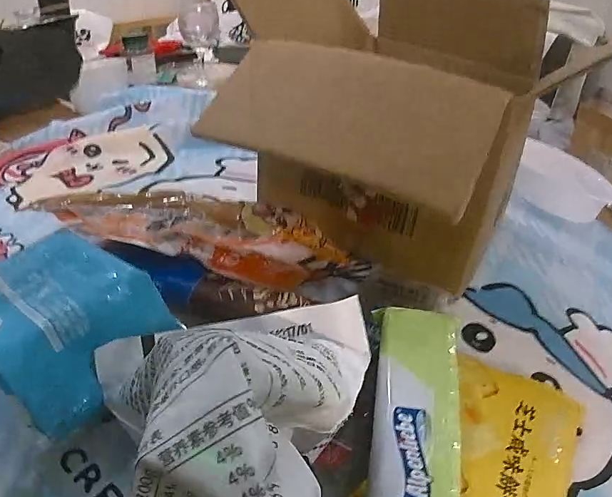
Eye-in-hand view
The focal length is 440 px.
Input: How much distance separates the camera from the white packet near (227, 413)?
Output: Approx. 0.076m.
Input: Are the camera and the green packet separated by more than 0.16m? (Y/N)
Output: N.
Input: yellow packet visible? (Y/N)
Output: Y.
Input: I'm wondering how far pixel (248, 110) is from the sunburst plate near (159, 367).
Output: Not in this picture.
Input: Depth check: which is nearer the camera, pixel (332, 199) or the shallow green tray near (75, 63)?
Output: No shallow green tray in this image.
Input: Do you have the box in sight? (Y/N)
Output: Y.
